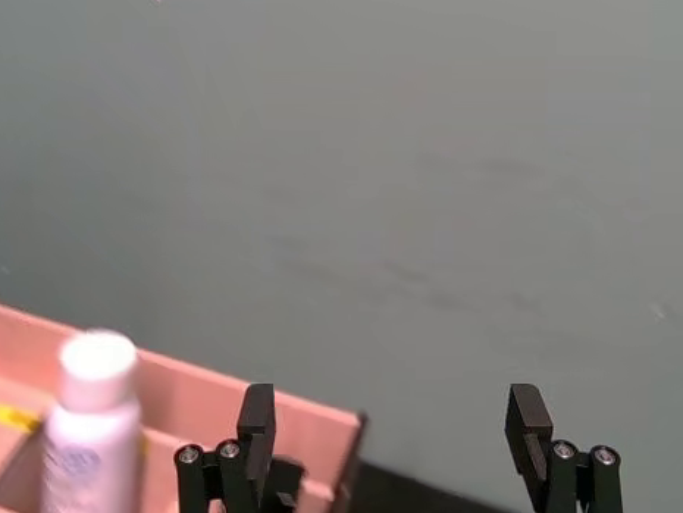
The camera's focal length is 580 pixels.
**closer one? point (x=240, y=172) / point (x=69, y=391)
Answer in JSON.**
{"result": "point (x=69, y=391)"}

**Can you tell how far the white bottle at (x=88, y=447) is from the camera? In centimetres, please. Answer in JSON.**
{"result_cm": 28.4}

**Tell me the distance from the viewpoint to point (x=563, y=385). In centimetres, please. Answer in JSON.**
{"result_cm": 47.7}

